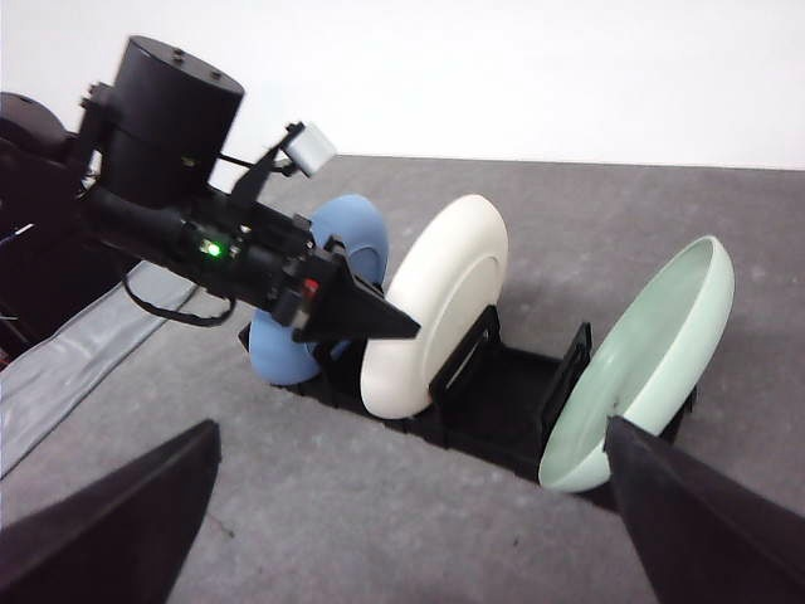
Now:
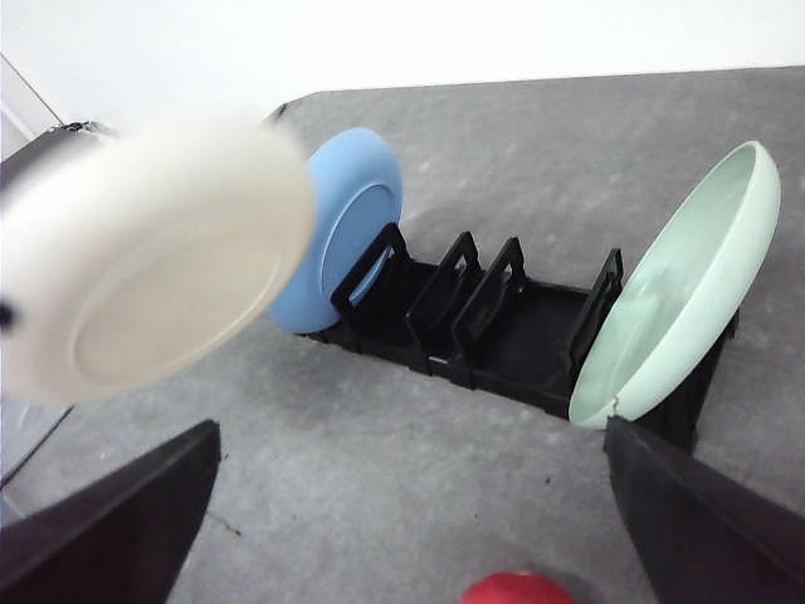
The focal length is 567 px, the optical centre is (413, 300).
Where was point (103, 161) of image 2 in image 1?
moved
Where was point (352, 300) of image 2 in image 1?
[333, 354]
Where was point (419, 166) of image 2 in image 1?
[402, 231]
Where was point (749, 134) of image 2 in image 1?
[707, 226]
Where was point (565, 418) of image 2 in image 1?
[534, 480]
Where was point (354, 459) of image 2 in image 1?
[324, 514]
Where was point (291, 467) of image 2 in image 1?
[259, 519]
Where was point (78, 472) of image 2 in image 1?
hidden
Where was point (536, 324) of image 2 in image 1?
[509, 388]
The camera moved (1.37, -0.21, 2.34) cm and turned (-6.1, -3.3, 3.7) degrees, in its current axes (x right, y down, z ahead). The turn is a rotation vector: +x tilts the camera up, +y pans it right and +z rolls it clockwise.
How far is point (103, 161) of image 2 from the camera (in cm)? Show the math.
Same point in image 1: it moved, so can't triangulate
Depth by eye ≈ 25.9 cm
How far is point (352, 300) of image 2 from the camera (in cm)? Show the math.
Same point in image 1: (333, 354)
Lens distortion: small
With the camera's turn undone = (333, 354) rotated by (6.1, 3.3, -3.7) degrees = (368, 297)
Shift in x = 368 - 352 = 16 px
Pixels from centre = 368 - 413 = -45 px
Depth = (focal length * move right - pixels from centre * move ahead) / shift = (567 * 1.37 - (-45) * 2.34) / 16 = (776.79 - (-105.3)) / 16 = 882.09 / 16 = 55.1 cm
